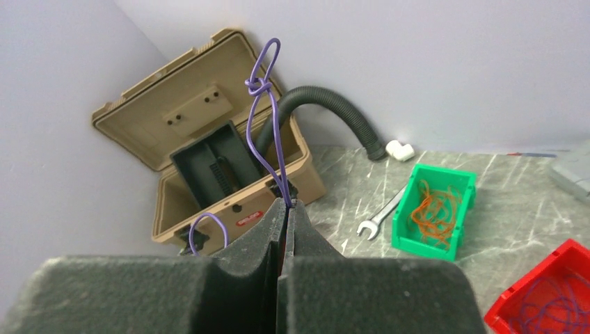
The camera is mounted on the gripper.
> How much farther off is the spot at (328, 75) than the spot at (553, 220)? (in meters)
0.156m
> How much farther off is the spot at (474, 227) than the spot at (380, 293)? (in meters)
0.571m
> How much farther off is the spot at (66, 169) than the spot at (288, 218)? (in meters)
0.598m
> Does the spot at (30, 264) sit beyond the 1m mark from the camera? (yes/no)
No
